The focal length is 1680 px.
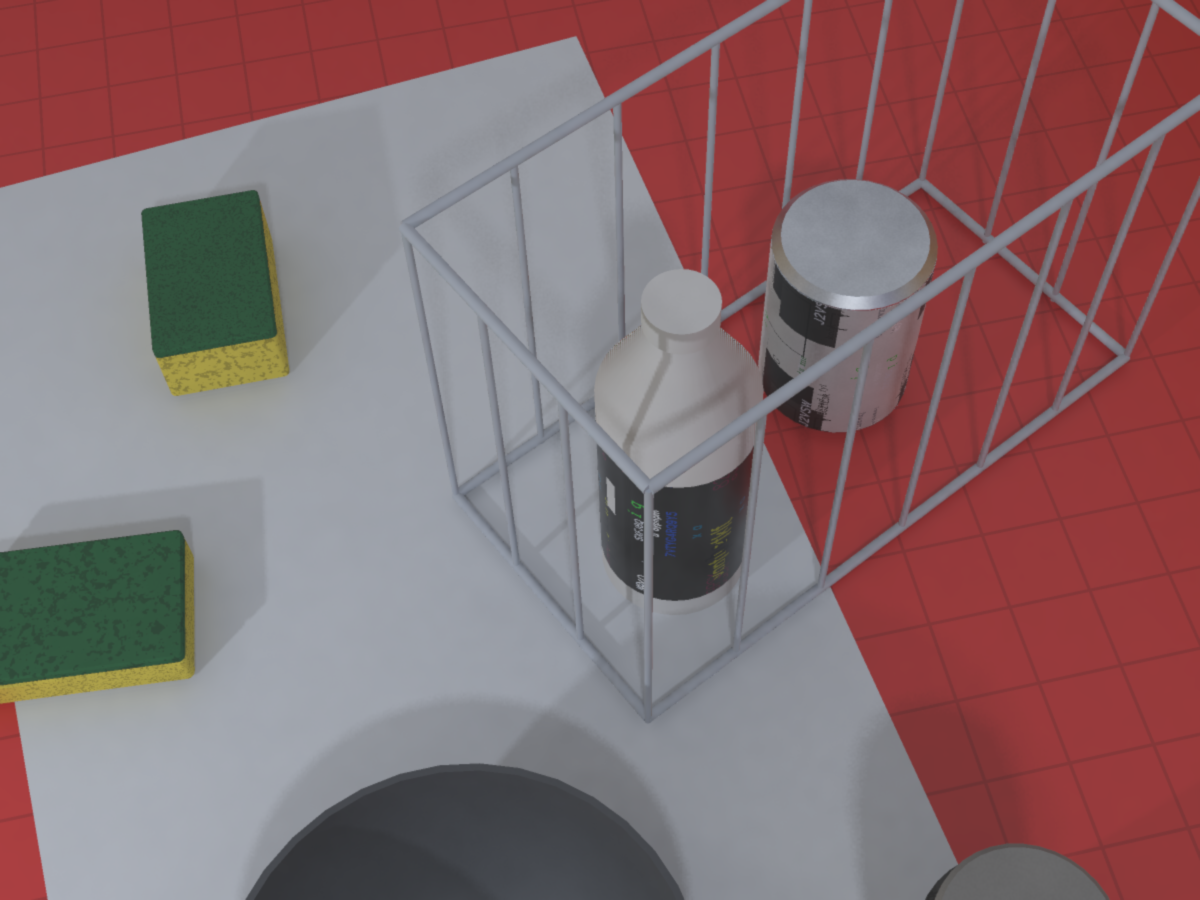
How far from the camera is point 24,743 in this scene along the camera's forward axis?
74.8 cm

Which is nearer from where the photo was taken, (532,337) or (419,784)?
(419,784)

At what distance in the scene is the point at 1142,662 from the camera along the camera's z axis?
756mm

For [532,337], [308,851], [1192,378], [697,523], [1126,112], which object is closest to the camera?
[308,851]

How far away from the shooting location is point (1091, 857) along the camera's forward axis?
71.0 cm

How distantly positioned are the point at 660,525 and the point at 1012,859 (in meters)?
0.205

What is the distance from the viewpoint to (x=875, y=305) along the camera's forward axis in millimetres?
730

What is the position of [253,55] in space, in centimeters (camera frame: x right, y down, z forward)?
(-19.9, -22.7, 96.4)

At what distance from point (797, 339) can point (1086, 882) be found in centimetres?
29.0

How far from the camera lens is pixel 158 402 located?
0.841m

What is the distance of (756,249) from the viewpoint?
34.76 inches

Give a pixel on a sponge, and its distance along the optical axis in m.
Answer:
(213, 293), 0.825 m

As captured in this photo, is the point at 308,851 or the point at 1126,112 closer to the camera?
the point at 308,851

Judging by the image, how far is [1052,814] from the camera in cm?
72.1

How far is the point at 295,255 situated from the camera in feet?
2.911

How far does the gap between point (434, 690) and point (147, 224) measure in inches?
11.26

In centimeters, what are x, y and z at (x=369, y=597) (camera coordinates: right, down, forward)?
(-10.7, 6.9, 78.1)

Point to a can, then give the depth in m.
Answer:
(839, 292), 0.730 m

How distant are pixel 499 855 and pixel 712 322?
0.241 meters
